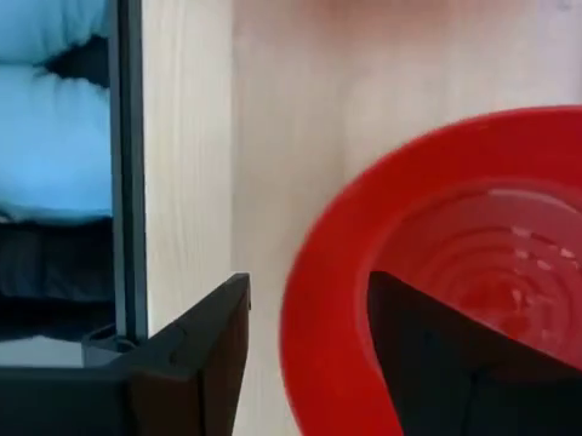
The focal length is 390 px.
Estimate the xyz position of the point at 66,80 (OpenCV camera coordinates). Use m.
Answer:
(-0.302, -0.185, 0.505)

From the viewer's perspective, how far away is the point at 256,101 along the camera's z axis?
0.498 feet

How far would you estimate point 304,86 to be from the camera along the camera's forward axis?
0.14 meters

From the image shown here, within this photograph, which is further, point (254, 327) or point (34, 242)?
point (34, 242)

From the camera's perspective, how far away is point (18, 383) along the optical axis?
33 millimetres

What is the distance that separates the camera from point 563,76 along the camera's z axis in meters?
0.12

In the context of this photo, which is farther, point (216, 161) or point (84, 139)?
point (84, 139)

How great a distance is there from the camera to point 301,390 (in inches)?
4.46

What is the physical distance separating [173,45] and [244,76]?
36mm

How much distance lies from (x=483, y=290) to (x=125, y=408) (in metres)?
0.12

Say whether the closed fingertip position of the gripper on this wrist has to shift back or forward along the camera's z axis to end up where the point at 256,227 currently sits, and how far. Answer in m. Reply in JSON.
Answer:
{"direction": "forward", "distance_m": 0.048}

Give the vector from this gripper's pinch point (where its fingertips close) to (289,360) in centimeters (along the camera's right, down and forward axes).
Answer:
(-0.4, 2.2, 0.3)

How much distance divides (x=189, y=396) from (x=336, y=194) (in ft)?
0.34

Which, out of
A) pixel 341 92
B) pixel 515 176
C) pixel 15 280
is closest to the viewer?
pixel 515 176

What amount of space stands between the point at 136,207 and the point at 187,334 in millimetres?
123

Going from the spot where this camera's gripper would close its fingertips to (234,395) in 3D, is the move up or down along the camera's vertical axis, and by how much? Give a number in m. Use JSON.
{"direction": "down", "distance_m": 0.019}

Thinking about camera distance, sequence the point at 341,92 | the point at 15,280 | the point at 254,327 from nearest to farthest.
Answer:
1. the point at 341,92
2. the point at 254,327
3. the point at 15,280

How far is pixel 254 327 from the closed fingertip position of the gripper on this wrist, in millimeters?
62

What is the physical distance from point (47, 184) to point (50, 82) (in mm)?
138

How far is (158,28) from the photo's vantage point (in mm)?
163

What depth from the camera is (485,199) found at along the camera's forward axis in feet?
0.42

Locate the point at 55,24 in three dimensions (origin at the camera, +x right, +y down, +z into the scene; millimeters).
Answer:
(-310, -254, 492)

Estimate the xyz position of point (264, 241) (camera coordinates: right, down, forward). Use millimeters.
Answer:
(-11, 9, 157)

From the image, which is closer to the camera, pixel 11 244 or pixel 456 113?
pixel 456 113

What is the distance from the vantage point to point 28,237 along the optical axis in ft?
1.55

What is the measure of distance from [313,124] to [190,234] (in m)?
0.07

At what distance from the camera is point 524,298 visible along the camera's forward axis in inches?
5.07
